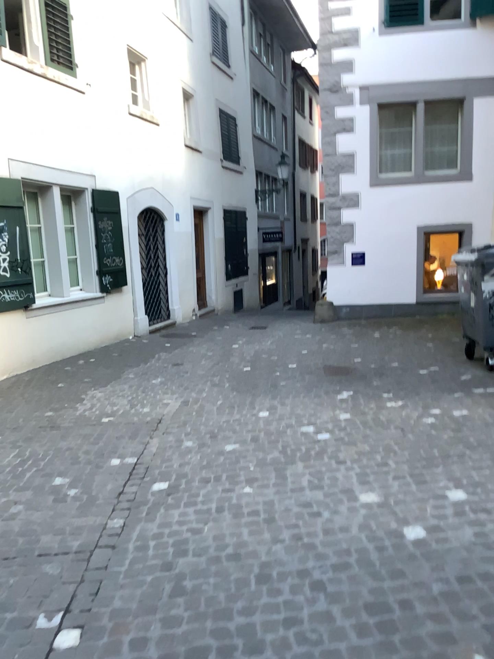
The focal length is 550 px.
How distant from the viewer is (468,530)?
101 inches

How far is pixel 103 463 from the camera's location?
13.1 feet

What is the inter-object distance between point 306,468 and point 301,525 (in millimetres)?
736

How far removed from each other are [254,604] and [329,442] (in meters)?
1.86

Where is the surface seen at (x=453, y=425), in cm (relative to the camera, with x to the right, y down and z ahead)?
(151, 75, 399)

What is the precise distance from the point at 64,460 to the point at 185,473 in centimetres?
102

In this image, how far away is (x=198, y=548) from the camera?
270 centimetres

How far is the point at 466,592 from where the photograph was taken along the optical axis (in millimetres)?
2127

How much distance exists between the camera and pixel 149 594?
2.35 metres

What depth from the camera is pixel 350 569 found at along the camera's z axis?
93.0 inches

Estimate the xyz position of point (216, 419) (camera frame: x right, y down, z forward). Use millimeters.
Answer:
(-263, 860, 4824)

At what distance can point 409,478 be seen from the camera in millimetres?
3189

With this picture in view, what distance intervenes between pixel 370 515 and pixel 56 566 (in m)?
1.58

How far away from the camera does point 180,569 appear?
2.53 m

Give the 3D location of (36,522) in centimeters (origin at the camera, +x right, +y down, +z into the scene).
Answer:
(-120, 115, 312)

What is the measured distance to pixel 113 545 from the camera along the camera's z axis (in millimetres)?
2811
